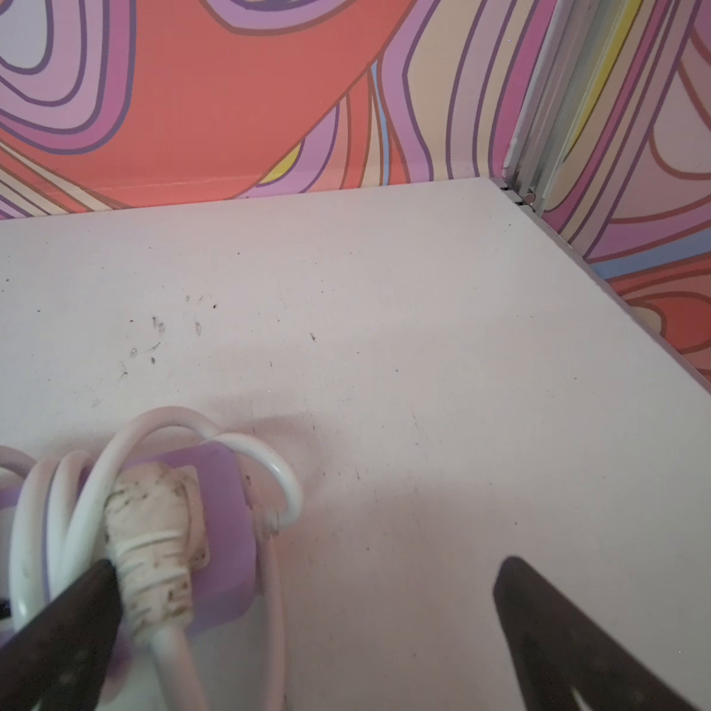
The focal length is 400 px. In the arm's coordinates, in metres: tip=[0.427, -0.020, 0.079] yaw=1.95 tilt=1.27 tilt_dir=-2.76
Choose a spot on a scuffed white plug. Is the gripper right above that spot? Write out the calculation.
Scuffed white plug: at (153, 509)
Going straight down, the gripper lands at: (307, 653)
Offset right in the picture ≈ -0.037 m
Offset up in the picture ≈ 0.012 m
Picture right, in the arm's axes = (cos(yaw), sin(yaw)) = (cos(1.95), sin(1.95)) = (-0.370, 0.929)
Picture up, in the arm's axes = (-sin(yaw), cos(yaw)) = (-0.929, -0.370)
Move = offset right × picture right + offset up × picture up = -0.037 × (-0.370, 0.929) + 0.012 × (-0.929, -0.370) = (0.003, -0.039) m
Goal = tip + move = (0.427, -0.020) + (0.003, -0.039) = (0.430, -0.059) m
Distance to move = √(0.003² + (-0.039)²) = 0.039 m
Lined up (within 0.02 m)? 0.039 ≥ 0.02, so no
